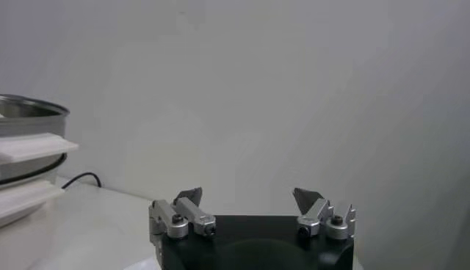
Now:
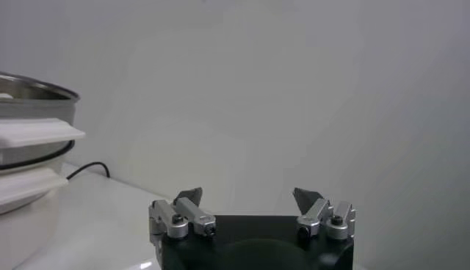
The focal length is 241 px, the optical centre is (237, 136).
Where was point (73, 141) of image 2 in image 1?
[65, 154]
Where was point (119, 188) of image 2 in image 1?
[111, 196]
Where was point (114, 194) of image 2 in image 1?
[107, 202]
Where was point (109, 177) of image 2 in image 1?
[100, 186]
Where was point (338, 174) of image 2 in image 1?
[319, 167]
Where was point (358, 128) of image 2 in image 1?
[333, 123]
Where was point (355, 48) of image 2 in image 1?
[326, 49]
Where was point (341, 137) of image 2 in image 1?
[319, 133]
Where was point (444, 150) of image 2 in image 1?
[410, 138]
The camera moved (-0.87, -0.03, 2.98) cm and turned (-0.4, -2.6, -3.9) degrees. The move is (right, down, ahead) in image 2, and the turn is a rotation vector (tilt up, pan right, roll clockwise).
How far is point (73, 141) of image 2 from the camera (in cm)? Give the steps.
In image 1: (65, 154)
Lens distortion: small
Without the rotation = (65, 154) rotated by (0.4, 2.6, 3.9) degrees = (80, 141)
Disparity in x = 80 - 73 = 7 px, too small to triangulate
Estimated depth ≈ 34.8 cm
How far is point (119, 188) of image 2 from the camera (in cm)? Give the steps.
In image 1: (111, 196)
Lens distortion: small
Without the rotation = (111, 196) rotated by (0.4, 2.6, 3.9) degrees = (121, 185)
Disparity in y = 185 - 188 = -3 px, too small to triangulate
Estimated depth ≈ 58.0 cm
